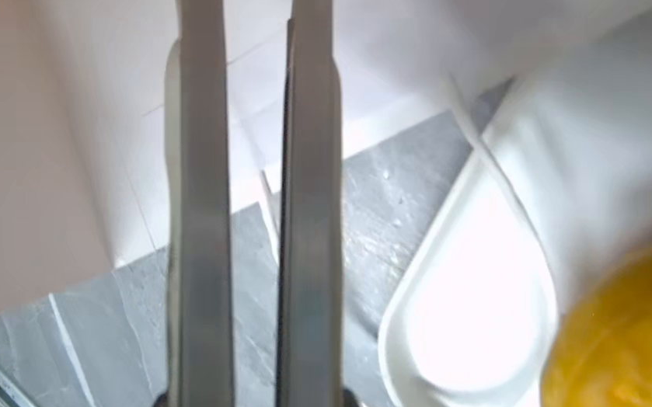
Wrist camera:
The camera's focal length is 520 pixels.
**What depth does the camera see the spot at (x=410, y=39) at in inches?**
The spot at (x=410, y=39) sits about 6.9 inches away.

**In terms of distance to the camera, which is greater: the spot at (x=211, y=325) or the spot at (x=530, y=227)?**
The spot at (x=530, y=227) is further away.

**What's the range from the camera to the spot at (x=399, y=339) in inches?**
Its depth is about 8.0 inches.

